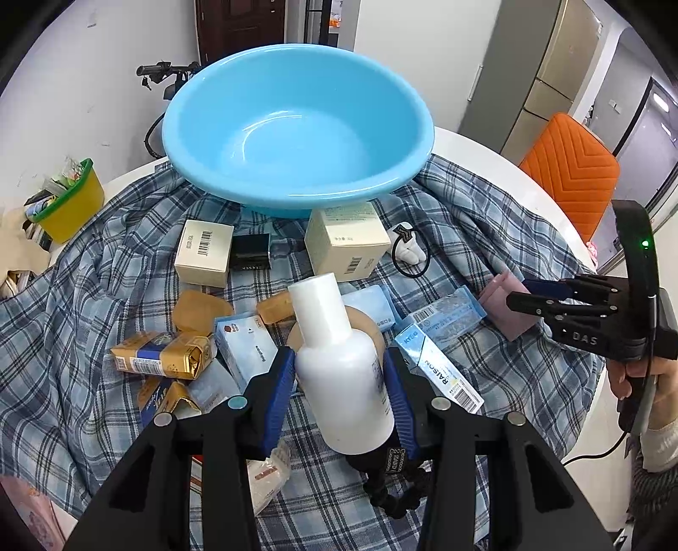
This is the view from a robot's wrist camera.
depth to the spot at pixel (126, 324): 7.3 in
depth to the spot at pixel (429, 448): 2.4 in
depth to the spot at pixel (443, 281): 10.9 in
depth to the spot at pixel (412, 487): 6.5 in
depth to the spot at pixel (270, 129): 13.1 in
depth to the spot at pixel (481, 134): 56.4 in
